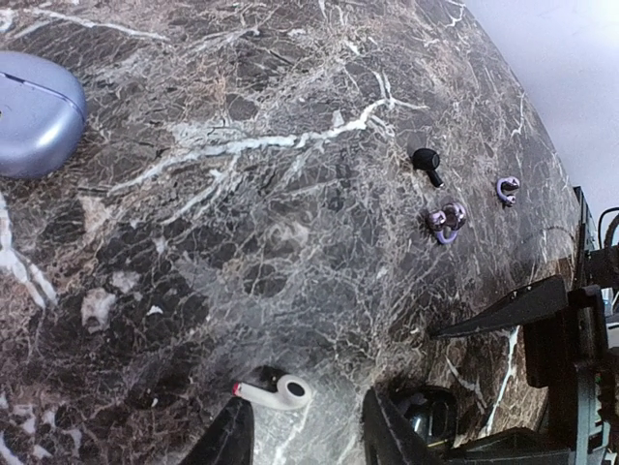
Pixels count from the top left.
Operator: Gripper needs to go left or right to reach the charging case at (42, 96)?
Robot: left
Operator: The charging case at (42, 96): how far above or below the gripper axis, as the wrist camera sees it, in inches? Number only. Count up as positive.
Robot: 3.8
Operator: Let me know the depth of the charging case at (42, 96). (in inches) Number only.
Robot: 3.3
